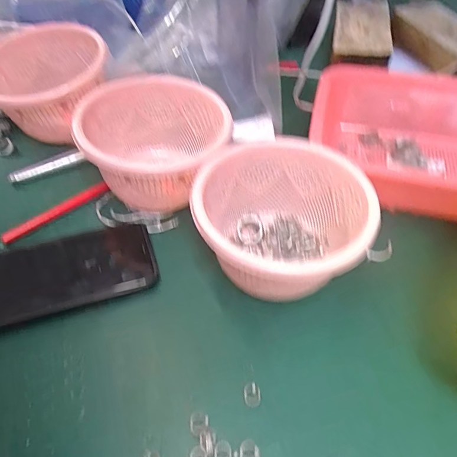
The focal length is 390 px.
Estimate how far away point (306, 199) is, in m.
0.31
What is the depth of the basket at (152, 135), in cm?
41.5
